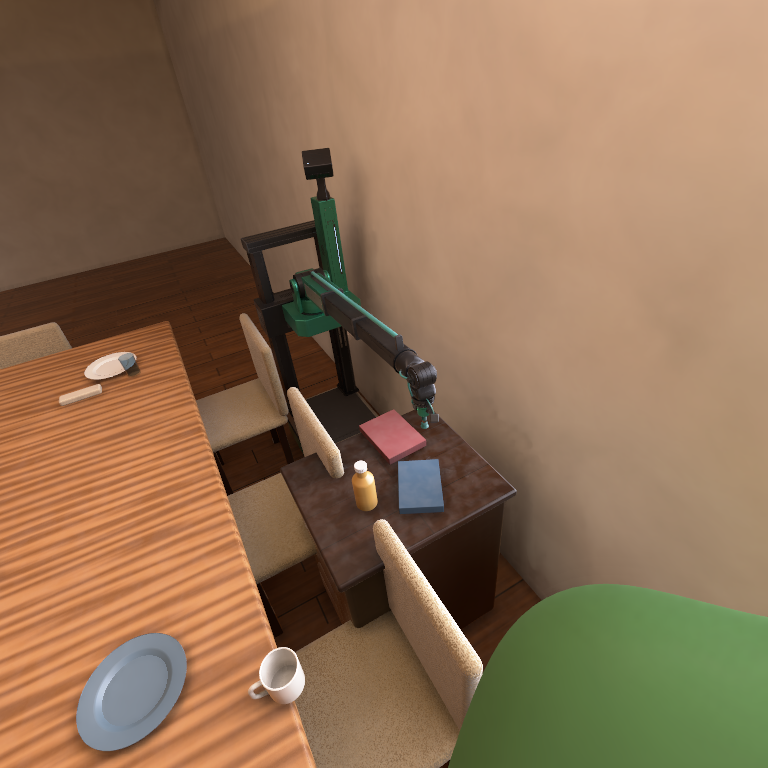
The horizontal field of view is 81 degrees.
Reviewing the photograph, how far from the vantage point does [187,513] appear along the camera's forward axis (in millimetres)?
1524

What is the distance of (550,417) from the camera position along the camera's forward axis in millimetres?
1447

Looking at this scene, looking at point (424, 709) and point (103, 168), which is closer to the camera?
point (424, 709)

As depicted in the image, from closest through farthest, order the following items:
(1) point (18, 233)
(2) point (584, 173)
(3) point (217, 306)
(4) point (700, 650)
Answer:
(4) point (700, 650) → (2) point (584, 173) → (3) point (217, 306) → (1) point (18, 233)

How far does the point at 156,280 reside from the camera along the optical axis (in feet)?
17.63

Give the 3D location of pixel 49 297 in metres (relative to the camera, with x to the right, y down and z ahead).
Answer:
(-3.911, -1.011, 5.252)

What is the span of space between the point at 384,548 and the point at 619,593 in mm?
989

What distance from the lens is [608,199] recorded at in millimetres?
1001

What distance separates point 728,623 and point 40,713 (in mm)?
1467

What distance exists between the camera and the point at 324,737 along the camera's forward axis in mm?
1219

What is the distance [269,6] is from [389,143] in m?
1.26

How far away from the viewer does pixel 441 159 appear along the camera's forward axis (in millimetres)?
1473

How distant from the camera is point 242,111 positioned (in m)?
3.36

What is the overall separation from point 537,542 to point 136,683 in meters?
1.41

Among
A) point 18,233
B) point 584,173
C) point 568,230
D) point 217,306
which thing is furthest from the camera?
point 18,233

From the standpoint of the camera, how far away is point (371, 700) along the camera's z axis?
4.193ft

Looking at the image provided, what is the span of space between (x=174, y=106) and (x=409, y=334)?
5298mm

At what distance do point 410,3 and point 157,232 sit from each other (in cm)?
573.1

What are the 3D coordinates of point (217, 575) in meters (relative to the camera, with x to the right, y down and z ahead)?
(-0.492, 0.566, 1.327)

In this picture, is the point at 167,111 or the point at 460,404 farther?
the point at 167,111

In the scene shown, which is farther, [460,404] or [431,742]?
[460,404]

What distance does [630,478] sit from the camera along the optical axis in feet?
4.06

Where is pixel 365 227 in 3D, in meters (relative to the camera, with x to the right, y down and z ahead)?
(-0.090, -0.758, 2.175)
